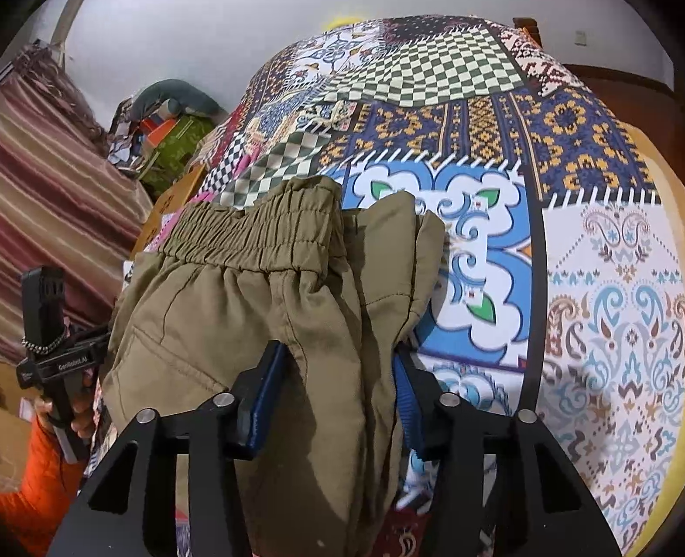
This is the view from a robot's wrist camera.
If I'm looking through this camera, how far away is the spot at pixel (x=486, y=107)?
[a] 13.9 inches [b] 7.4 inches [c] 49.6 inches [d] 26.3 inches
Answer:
[b]
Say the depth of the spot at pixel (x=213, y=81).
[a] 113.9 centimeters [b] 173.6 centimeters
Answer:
[a]
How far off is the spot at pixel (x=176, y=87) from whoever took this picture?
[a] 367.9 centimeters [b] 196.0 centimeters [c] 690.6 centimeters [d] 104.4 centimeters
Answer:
[d]
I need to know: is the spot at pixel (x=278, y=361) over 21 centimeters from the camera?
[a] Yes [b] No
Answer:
[b]
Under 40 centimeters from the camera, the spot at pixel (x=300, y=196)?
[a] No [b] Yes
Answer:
[b]
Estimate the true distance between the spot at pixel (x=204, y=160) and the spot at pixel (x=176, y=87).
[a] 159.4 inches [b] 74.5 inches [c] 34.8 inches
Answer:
[c]
